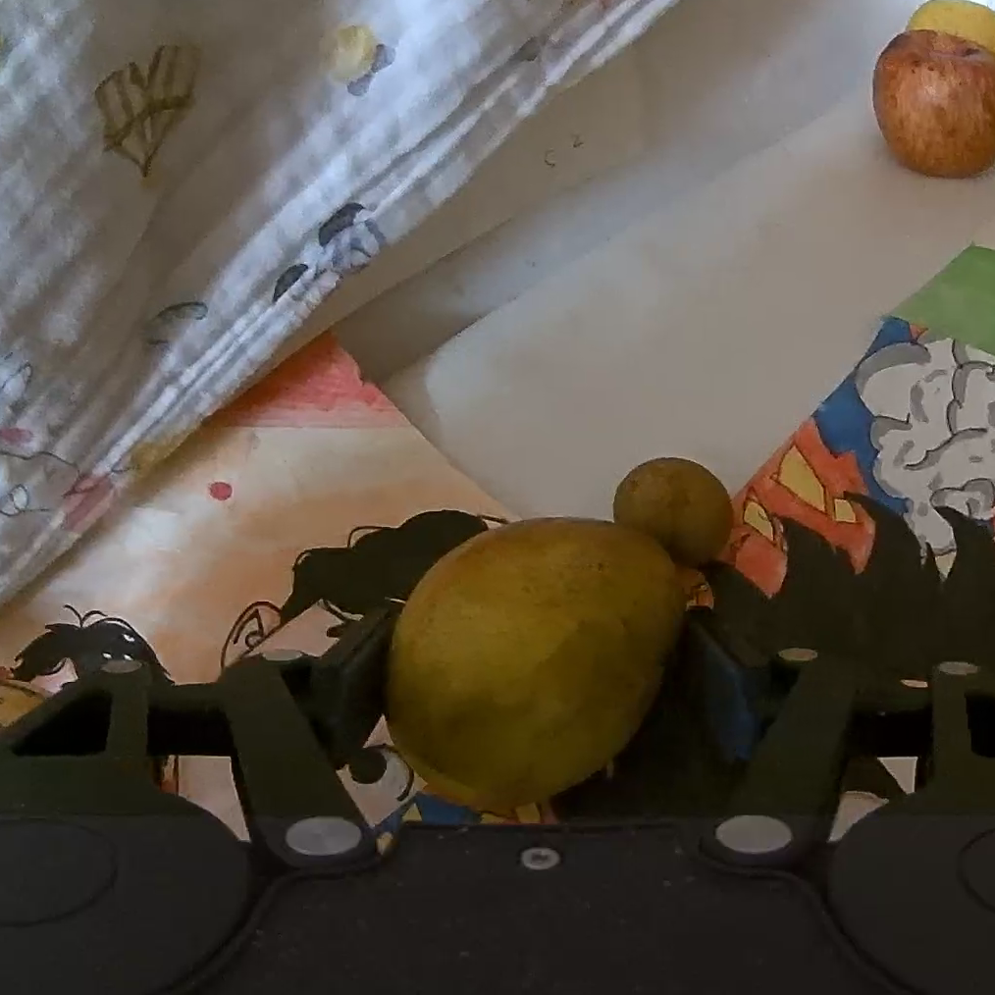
<question>Bucketing x into two bins where bin 0 is the left half, which does the yellow fruit at <986, 29> fall in, column 1 or column 0?</question>
<answer>column 1</answer>
<question>Would shifting the yellow fruit at <986, 29> a little to the right in the picture bring it closer to the dull olive-yellow fruit at <533, 660> there?</question>
<answer>no</answer>
<question>Making a collage where they overlap and the real depth order is kept, which of the yellow fruit at <986, 29> or the smaller brownish-yellow round fruit at <672, 508> goes in front?</question>
<answer>the smaller brownish-yellow round fruit</answer>
<question>Suppose the photo is turned upside down. Does the smaller brownish-yellow round fruit at <672, 508> end up nearer the top than the red-orange speckled apple at <942, 103>?</question>
<answer>yes</answer>
<question>Suppose the image is mirrored so that its left and right trade places. Is the red-orange speckled apple at <942, 103> then on the right or left side?</question>
<answer>left</answer>
<question>If this photo were flipped vertically, top to bottom, would the smaller brownish-yellow round fruit at <672, 508> be on the left or right side of the red-orange speckled apple at <942, 103>?</question>
<answer>left</answer>
